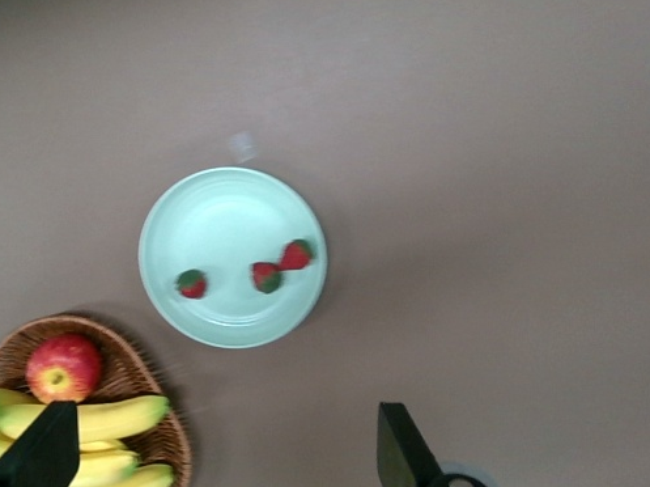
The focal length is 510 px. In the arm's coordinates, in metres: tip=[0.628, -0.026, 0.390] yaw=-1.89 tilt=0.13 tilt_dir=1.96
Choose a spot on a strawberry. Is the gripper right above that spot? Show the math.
Strawberry: pixel (297, 255)
Going straight down, the gripper lands at: (288, 216)
Offset right in the image ≈ 0.009 m
Offset up in the image ≈ -0.038 m
Image right, in the arm's axes = (cos(yaw), sin(yaw)) = (cos(-1.89), sin(-1.89)) = (-0.314, -0.949)
Image up, in the arm's axes = (-sin(yaw), cos(yaw)) = (0.949, -0.314)
Move = offset right × image right + offset up × image up = 0.009 × (-0.314, -0.949) + (-0.038) × (0.949, -0.314) = (-0.039, 0.003) m
Target = tip + move = (0.628, -0.026) + (-0.039, 0.003) = (0.589, -0.023) m
Distance to move = √((-0.039)² + 0.003²) = 0.039 m
Lined up (within 0.02 m)? 0.039 ≥ 0.02, so no
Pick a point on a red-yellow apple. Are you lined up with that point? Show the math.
Red-yellow apple: pixel (64, 367)
Going straight down, the gripper lands at: (288, 216)
Offset right in the image ≈ -0.236 m
Offset up in the image ≈ -0.149 m
Image right, in the arm's axes = (cos(yaw), sin(yaw)) = (cos(-1.89), sin(-1.89)) = (-0.314, -0.949)
Image up, in the arm's axes = (-sin(yaw), cos(yaw)) = (0.949, -0.314)
Move = offset right × image right + offset up × image up = -0.236 × (-0.314, -0.949) + (-0.149) × (0.949, -0.314) = (-0.067, 0.271) m
Target = tip + move = (0.628, -0.026) + (-0.067, 0.271) = (0.561, 0.245) m
Distance to move = √((-0.067)² + 0.271²) = 0.279 m
Lined up (within 0.02 m)? 0.279 ≥ 0.02, so no
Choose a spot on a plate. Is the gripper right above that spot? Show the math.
Plate: pixel (226, 219)
Going straight down, the gripper lands at: (288, 216)
Offset right in the image ≈ -0.068 m
Offset up in the image ≈ -0.002 m
Image right, in the arm's axes = (cos(yaw), sin(yaw)) = (cos(-1.89), sin(-1.89)) = (-0.314, -0.949)
Image up, in the arm's axes = (-sin(yaw), cos(yaw)) = (0.949, -0.314)
Move = offset right × image right + offset up × image up = -0.068 × (-0.314, -0.949) + (-0.002) × (0.949, -0.314) = (0.019, 0.065) m
Target = tip + move = (0.628, -0.026) + (0.019, 0.065) = (0.647, 0.039) m
Distance to move = √(0.019² + 0.065²) = 0.068 m
Lined up (within 0.02 m)? 0.068 ≥ 0.02, so no
